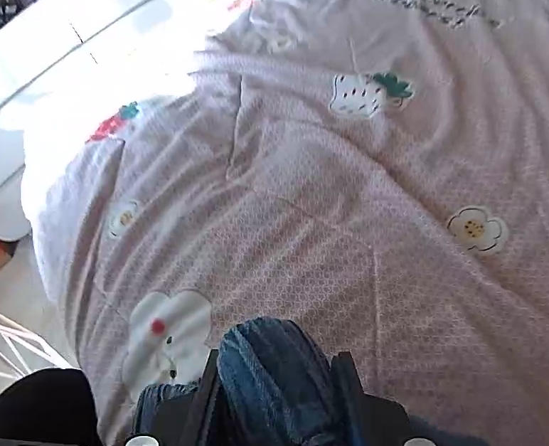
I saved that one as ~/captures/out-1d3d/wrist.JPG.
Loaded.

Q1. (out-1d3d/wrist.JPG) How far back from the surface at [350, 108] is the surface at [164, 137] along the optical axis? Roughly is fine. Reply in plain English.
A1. That's about 6 cm.

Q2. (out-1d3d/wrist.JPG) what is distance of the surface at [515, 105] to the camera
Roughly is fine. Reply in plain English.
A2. About 28 cm.

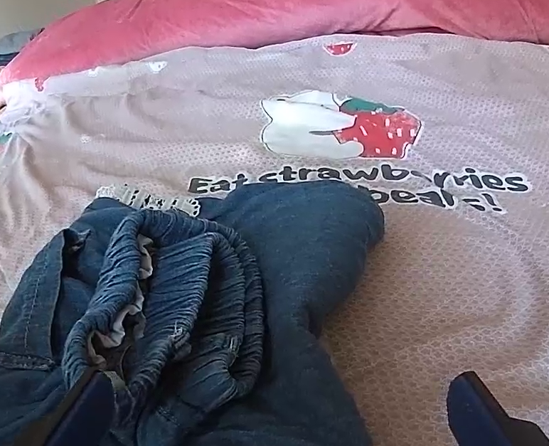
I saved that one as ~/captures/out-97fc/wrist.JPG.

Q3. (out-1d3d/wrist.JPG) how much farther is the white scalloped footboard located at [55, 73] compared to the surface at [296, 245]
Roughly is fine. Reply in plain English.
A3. I'd say 85 cm.

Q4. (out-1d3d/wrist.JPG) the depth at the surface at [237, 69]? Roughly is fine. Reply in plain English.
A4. Close to 42 cm.

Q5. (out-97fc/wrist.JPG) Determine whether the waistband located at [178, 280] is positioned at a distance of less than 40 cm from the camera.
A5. Yes

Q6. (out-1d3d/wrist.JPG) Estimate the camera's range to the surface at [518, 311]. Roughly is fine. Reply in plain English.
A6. It's 19 cm away.

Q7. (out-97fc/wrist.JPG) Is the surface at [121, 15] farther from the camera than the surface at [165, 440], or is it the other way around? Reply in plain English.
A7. The surface at [121, 15] lies farther out.

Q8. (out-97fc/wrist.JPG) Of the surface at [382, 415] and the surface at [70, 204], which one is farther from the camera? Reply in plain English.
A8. The surface at [70, 204] is the more distant one.

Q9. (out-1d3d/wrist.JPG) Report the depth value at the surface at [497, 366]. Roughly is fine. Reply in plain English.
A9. Maybe 18 cm.

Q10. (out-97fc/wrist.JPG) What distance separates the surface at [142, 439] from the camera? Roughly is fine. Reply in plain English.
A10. 15 cm from the camera.

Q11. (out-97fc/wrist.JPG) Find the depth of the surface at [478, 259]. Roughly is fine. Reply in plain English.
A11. Roughly 23 cm from the viewpoint.

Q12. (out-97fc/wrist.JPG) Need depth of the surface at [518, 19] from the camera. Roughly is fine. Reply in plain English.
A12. Estimated at 54 cm.

